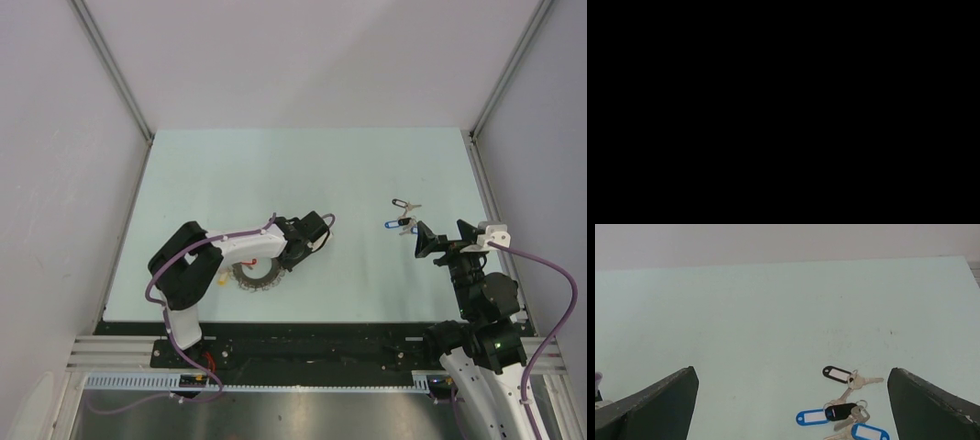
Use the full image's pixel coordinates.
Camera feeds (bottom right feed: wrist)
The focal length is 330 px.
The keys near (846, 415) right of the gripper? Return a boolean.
True
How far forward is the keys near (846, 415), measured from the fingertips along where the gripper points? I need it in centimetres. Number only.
12.0
